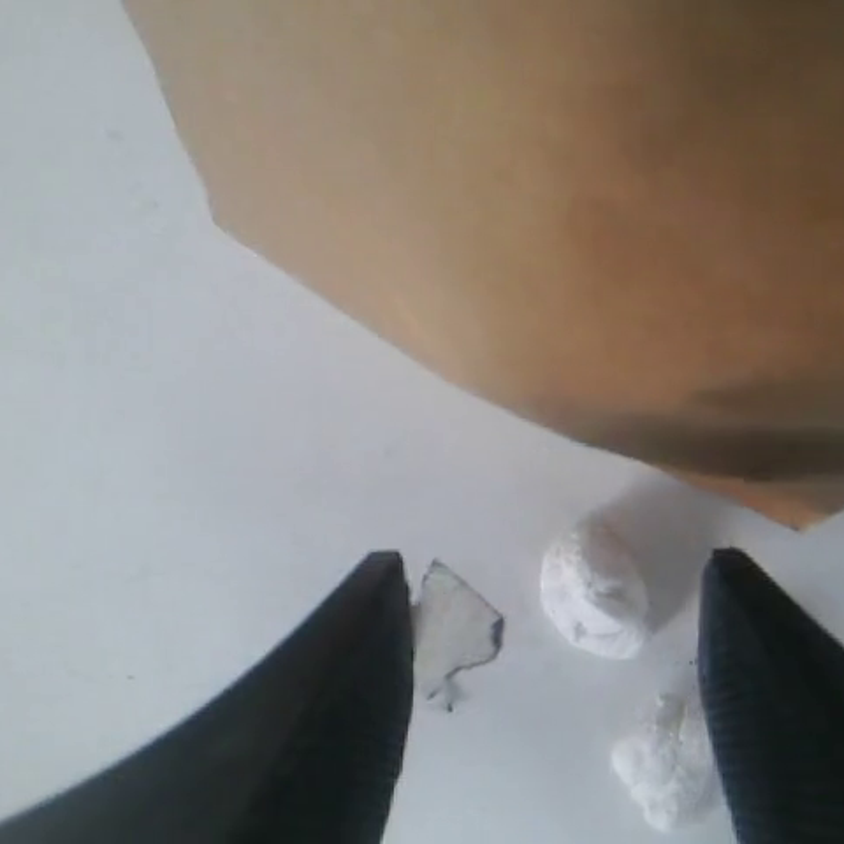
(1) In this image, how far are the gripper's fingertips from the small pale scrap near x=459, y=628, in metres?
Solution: 0.057 m
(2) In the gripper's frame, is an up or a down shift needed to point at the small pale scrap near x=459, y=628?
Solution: down
